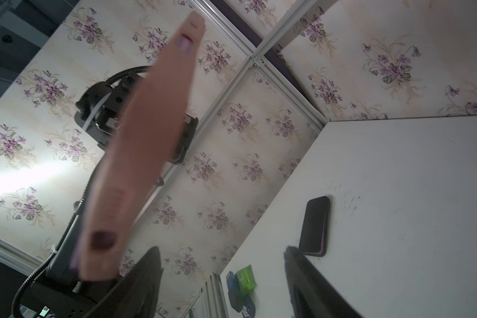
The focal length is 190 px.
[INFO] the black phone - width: 0.06 m
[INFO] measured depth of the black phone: 0.48 m
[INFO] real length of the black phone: 0.15 m
